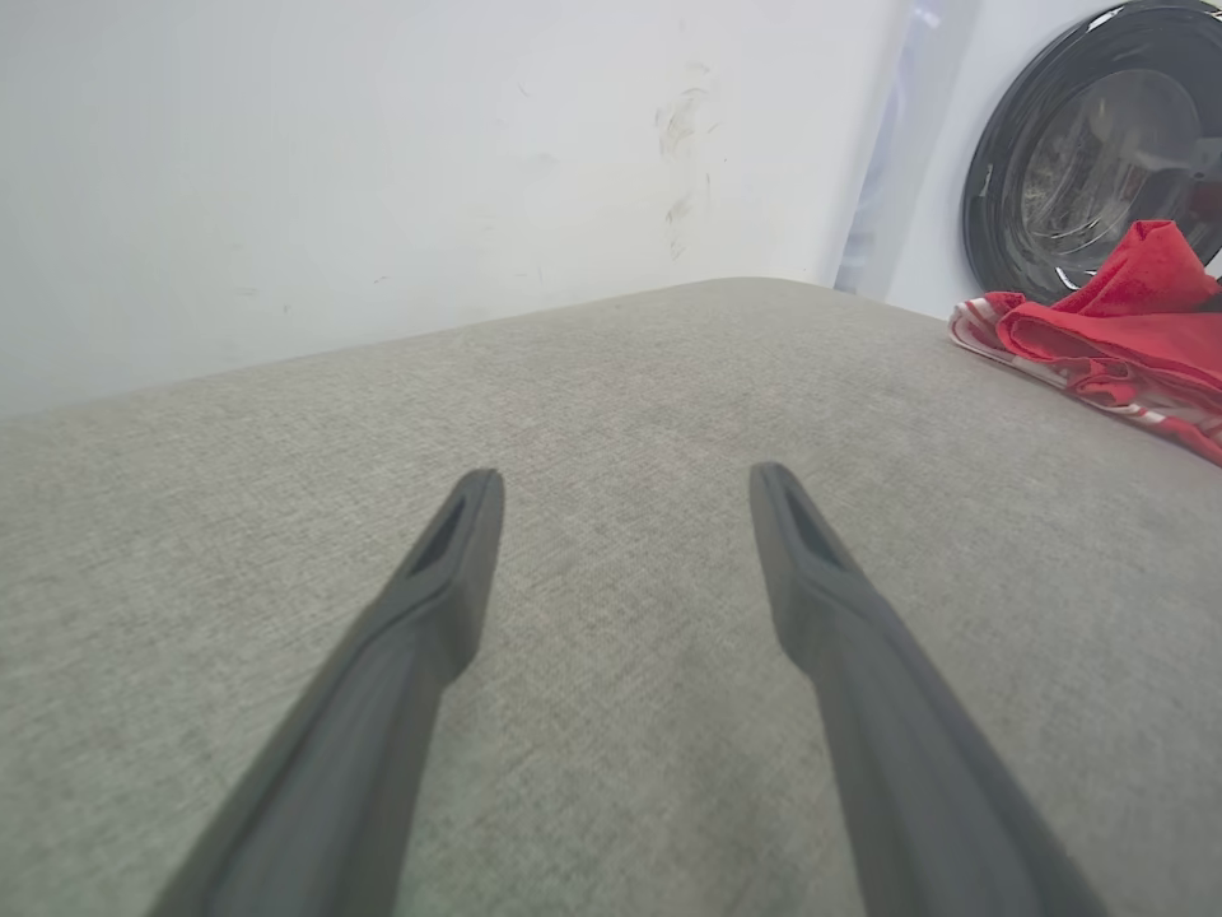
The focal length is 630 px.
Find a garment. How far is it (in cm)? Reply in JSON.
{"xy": [1188, 367], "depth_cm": 29.5}
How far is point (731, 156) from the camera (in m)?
0.76
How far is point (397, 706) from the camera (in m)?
0.07
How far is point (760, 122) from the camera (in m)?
0.77
